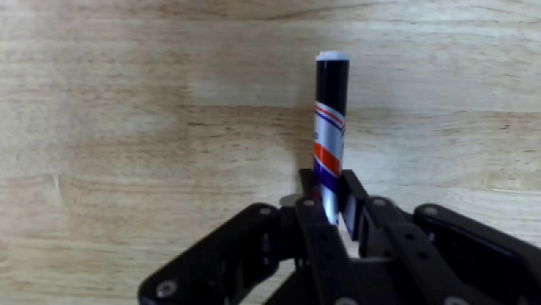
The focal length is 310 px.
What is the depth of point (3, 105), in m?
0.205
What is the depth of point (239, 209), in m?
0.224
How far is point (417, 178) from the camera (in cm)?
20.9
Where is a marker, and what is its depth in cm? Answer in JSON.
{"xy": [331, 59], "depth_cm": 14.4}
